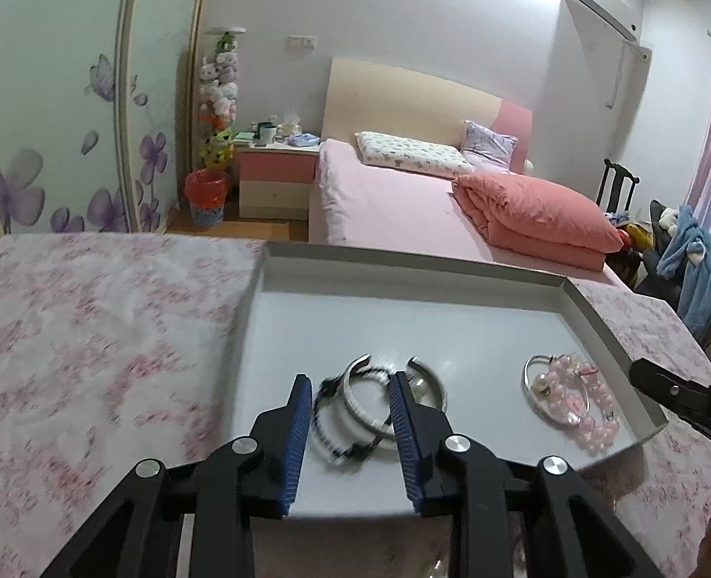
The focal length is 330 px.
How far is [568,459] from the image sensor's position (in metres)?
0.168

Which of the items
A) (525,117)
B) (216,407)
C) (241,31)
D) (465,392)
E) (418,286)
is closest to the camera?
(216,407)

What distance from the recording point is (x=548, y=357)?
24.5cm

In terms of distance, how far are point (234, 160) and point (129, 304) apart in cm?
182.6

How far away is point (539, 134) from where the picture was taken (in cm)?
203.7

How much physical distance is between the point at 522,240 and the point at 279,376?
1.164 metres

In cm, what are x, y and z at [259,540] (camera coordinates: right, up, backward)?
(-4.5, -11.6, -11.4)

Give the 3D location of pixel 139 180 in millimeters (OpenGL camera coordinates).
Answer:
(-1015, 526, -1244)

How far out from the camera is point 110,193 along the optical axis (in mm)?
1033

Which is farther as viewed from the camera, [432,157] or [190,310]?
[432,157]

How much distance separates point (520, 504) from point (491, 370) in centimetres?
18.0

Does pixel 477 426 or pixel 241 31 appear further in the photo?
pixel 241 31

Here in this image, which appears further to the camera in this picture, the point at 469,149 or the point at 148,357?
the point at 469,149

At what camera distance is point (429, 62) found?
67.23 inches

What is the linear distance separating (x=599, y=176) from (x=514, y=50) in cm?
144.3

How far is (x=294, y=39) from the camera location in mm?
1539

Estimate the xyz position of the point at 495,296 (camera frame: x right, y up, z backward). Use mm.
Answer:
(138, -7, -302)

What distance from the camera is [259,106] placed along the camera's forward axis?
5.790 ft

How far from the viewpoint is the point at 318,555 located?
0.113 m

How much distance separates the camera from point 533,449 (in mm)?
175

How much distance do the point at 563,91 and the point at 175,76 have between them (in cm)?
268.9

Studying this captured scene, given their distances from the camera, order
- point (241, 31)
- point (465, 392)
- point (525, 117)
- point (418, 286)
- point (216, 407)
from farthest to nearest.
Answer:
point (525, 117) → point (241, 31) → point (418, 286) → point (465, 392) → point (216, 407)

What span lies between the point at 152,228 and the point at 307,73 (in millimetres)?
1290
